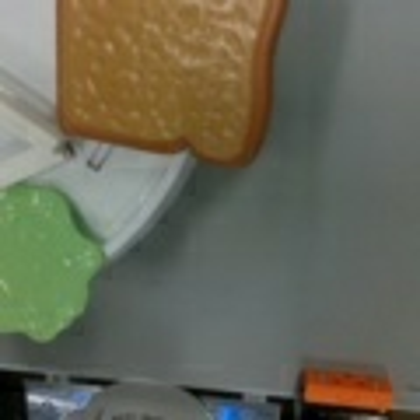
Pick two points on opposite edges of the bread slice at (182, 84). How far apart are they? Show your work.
Actual span ~ 8.3 cm
Edges: (57, 84), (271, 84)
Apparent span = 271 - 57 = 214 px
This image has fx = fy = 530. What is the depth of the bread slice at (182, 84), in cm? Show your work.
Distance = focal length * actual span / apparent span = 530 * 8.3 / 214 = 20.6 cm
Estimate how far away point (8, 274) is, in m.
0.24
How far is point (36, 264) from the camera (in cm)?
24.1
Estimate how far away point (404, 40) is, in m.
0.28
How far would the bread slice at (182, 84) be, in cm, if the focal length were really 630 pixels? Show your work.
Distance = focal length * actual span / apparent span = 630 * 8.3 / 214 = 24.4 cm
